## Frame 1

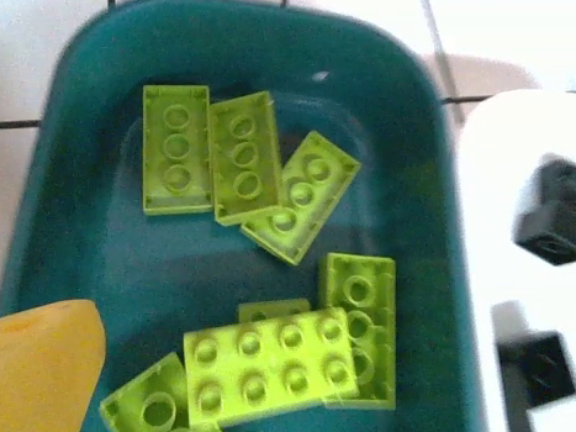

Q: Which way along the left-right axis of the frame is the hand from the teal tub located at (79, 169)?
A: right
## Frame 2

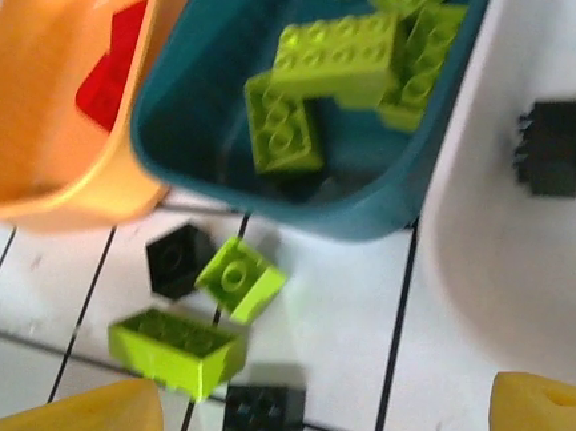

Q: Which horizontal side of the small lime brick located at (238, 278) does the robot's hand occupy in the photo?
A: right
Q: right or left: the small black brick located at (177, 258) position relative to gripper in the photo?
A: left
